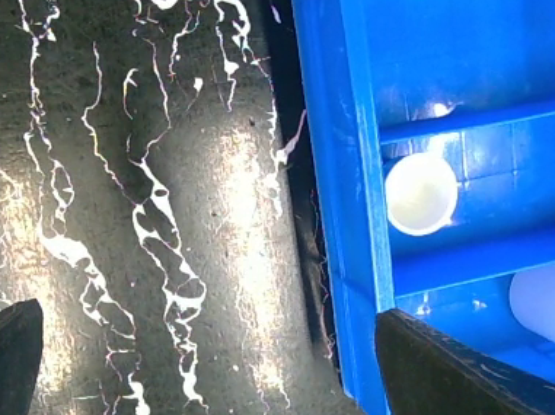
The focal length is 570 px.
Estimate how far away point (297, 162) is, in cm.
34.3
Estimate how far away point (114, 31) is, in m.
0.312
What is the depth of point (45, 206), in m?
0.326
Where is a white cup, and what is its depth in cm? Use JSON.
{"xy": [423, 192], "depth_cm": 31.2}
